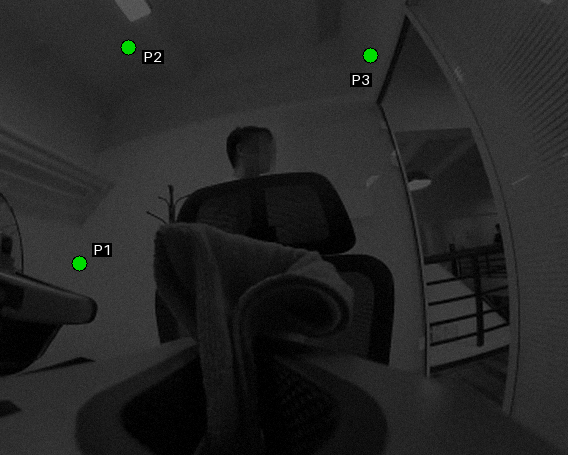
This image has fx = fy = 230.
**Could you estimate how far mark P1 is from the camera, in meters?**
1.98

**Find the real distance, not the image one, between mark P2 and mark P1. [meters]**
2.45

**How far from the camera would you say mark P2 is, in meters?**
1.73

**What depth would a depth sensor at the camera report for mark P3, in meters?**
1.73

